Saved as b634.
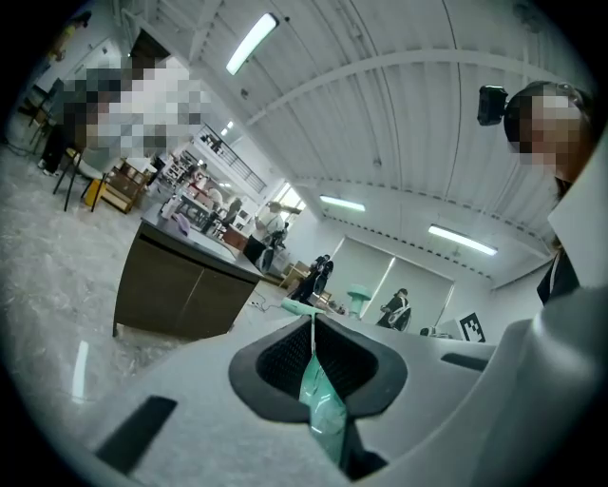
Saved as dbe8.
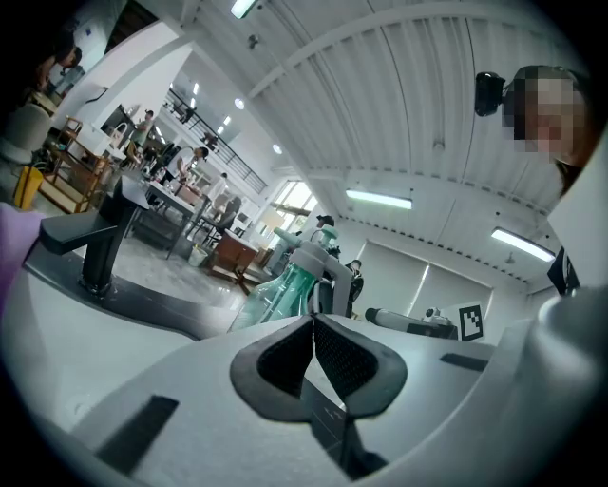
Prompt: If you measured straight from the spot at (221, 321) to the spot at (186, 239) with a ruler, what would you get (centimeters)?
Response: 235.6 cm

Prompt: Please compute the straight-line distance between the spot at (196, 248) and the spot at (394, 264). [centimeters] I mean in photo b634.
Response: 437.0 cm

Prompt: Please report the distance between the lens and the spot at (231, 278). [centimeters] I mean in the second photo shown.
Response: 230.7 cm

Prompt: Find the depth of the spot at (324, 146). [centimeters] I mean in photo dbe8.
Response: 229.0 cm

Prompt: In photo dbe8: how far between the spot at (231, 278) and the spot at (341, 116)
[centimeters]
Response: 306.2 cm

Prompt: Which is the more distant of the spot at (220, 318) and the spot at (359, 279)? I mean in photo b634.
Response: the spot at (359, 279)

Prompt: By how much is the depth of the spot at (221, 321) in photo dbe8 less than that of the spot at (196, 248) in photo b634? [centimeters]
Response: 31.5 cm

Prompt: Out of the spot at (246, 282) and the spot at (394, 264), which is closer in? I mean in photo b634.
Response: the spot at (246, 282)

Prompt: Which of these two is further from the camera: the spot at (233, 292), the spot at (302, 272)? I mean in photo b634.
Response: the spot at (302, 272)

